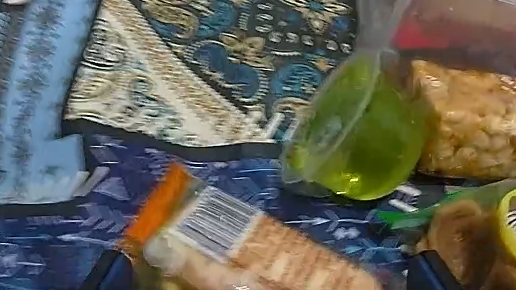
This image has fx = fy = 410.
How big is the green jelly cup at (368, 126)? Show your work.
Physical size ≈ 4.9 cm
Edges: (323, 193), (399, 82)
Size in the image = sqrt((399 - 323)^2 + (193 - 82)^2) = 135 px
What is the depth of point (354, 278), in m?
0.114
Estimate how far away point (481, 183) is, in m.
0.158
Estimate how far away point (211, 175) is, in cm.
16.0
